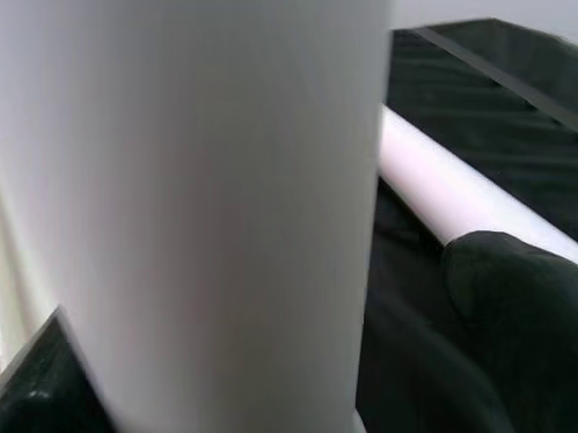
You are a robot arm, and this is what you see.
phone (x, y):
not in the image
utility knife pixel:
not in this picture
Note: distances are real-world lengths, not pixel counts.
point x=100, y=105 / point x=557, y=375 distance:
2.6 inches
